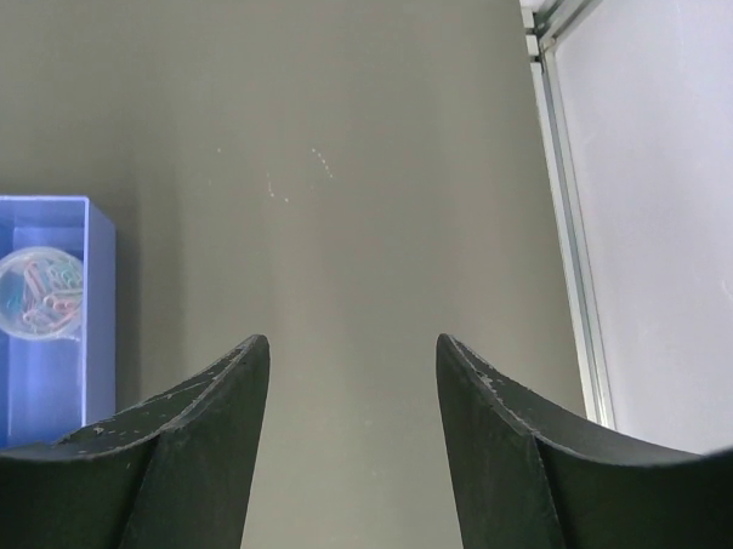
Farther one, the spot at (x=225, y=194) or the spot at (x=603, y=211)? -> the spot at (x=603, y=211)
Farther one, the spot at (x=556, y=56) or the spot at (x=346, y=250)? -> the spot at (x=556, y=56)
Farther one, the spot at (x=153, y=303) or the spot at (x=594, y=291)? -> the spot at (x=594, y=291)
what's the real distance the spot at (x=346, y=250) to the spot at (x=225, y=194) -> 10.7 centimetres
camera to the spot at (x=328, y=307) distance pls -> 38.4 centimetres
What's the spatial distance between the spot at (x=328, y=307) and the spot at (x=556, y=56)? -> 35.7 centimetres
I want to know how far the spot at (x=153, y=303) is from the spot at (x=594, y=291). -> 39.9 centimetres
